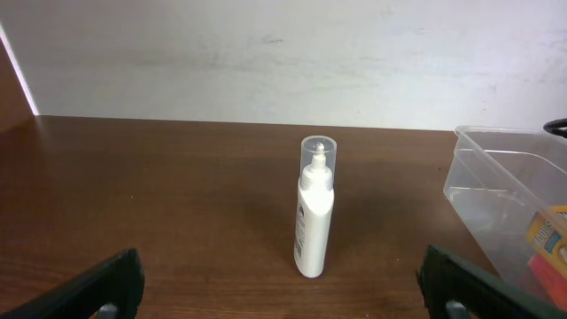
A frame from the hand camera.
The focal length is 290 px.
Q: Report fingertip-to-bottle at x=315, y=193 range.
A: Close to 152 mm.
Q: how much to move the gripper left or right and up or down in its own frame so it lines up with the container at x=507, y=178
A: Go 223 mm to the right and 69 mm down.
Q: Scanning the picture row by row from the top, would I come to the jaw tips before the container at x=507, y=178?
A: No.
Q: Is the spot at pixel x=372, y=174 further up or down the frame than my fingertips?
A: In the frame, the spot at pixel x=372, y=174 appears further up.
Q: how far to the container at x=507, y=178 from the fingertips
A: 293 mm, roughly.
